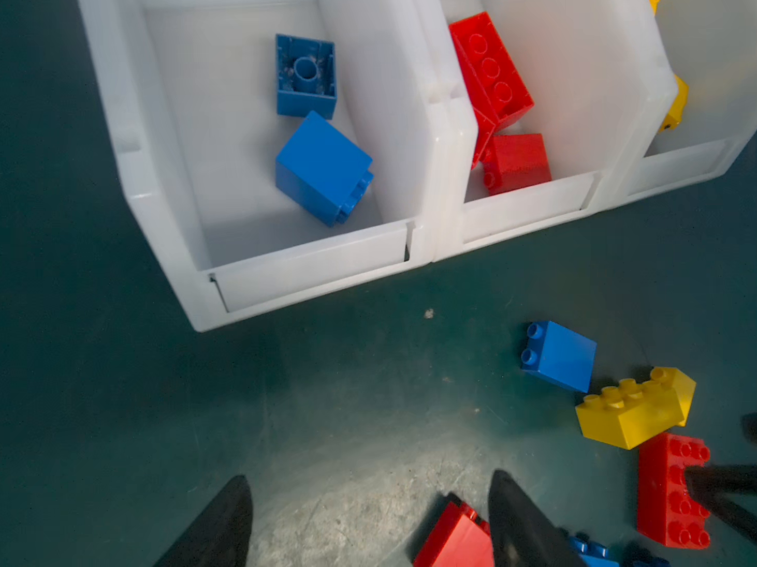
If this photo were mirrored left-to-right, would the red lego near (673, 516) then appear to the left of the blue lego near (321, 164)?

Yes.

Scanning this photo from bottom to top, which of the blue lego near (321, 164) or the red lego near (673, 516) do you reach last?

The blue lego.

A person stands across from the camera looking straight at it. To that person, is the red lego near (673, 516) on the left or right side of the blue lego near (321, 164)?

Left.

